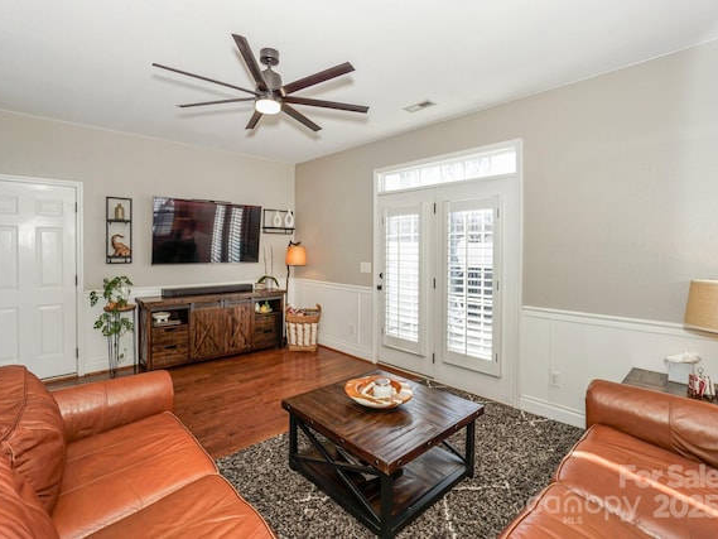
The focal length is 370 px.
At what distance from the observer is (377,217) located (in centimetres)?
452

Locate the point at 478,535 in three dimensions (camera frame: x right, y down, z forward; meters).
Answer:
(0.58, 1.30, 1.82)

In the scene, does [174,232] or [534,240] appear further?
[174,232]

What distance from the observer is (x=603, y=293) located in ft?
9.46

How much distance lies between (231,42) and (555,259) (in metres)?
2.93

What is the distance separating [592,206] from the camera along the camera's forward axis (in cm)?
291

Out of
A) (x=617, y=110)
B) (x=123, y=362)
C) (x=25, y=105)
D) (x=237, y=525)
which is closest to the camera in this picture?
(x=237, y=525)

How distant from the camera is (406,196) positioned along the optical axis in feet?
13.6

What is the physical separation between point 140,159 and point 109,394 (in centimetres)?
339

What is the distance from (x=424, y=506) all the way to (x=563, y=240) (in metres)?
2.27

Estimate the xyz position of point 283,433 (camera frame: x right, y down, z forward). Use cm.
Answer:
(-58, 124, 277)

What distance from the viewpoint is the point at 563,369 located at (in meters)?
3.07

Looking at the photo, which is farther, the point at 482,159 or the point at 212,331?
the point at 212,331

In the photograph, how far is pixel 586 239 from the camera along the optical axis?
2.95 meters

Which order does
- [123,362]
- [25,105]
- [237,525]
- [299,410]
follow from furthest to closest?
[123,362] > [25,105] > [299,410] > [237,525]

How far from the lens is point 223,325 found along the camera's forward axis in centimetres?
458

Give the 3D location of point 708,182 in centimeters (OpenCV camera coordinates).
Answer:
(224, -56, 245)

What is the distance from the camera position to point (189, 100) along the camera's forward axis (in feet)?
10.8

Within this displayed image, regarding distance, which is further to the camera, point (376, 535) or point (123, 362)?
point (123, 362)

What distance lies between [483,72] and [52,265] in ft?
15.0

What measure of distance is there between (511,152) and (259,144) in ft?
9.85

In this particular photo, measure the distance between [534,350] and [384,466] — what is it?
83.0 inches

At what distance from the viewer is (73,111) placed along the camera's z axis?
139 inches
